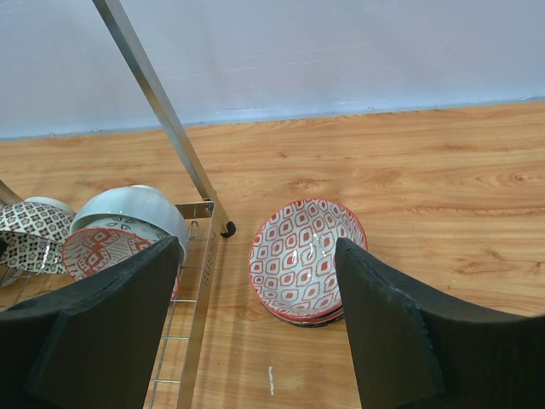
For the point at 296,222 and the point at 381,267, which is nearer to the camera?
the point at 381,267

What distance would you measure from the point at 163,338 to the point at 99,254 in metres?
0.122

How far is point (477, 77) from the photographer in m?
0.510

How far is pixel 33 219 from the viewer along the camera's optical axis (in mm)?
354

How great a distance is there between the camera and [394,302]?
81 mm

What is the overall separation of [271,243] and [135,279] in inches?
10.00

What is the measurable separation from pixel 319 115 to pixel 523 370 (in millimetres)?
563

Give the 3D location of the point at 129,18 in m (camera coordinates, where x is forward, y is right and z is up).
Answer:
(0.504, -0.215, 0.283)

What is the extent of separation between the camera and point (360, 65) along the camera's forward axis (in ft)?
1.705

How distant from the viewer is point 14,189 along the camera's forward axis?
602mm

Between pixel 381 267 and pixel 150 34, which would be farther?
pixel 150 34

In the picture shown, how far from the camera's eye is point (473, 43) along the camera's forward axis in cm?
47.3

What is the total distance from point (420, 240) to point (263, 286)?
20.1cm

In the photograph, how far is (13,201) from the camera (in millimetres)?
414

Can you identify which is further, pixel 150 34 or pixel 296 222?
pixel 150 34

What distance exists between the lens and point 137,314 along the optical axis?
0.341 ft

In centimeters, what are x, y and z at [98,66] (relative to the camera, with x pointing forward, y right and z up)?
(57.8, -30.2, 24.0)

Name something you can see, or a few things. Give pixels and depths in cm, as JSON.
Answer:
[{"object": "pale grey bowl", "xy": [136, 204], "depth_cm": 31.3}, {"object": "darker bowl", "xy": [319, 321], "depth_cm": 28.5}, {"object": "red-patterned bowl", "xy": [306, 256], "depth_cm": 35.7}]
